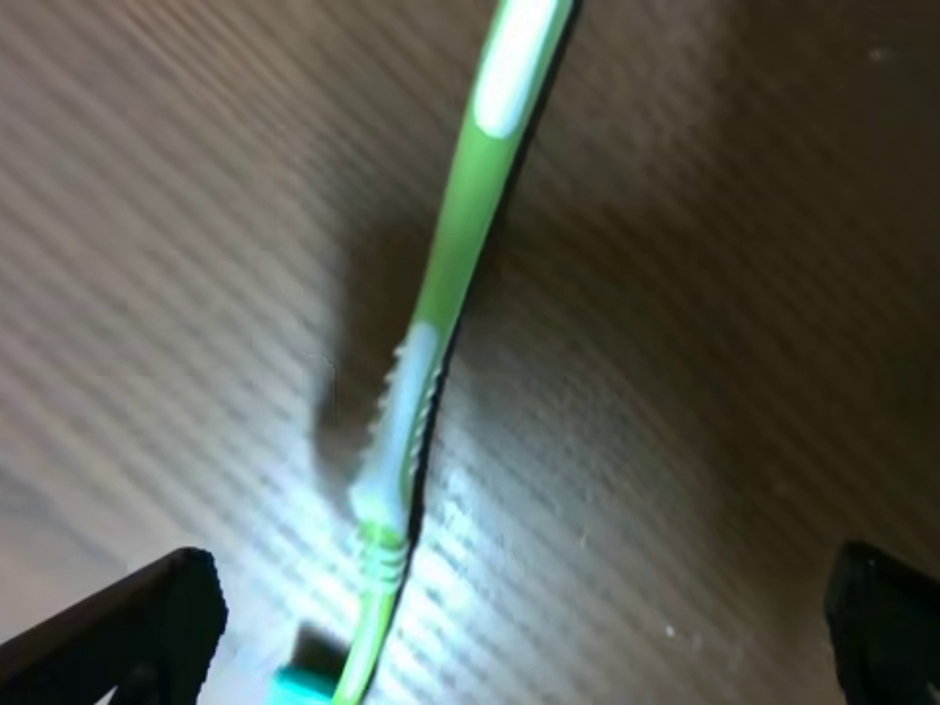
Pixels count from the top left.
[INFO] required fingertip move to reach the green toothbrush: Right 0.001 m / up 0.069 m / forward 0.034 m
